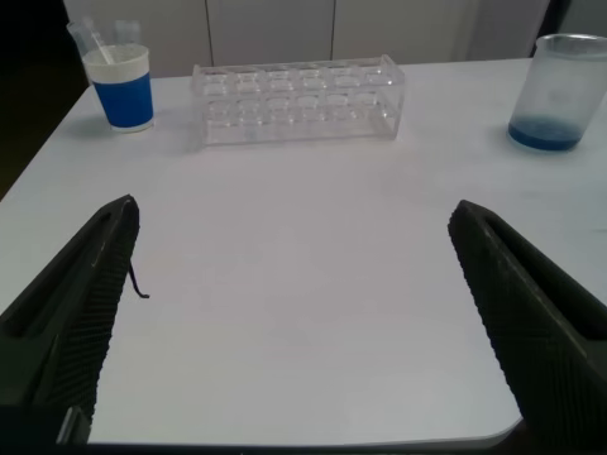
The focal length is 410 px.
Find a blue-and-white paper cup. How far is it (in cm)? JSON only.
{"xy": [120, 77], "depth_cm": 47.4}
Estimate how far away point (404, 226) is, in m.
0.365
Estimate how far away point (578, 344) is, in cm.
6.9
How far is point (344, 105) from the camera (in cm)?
46.7
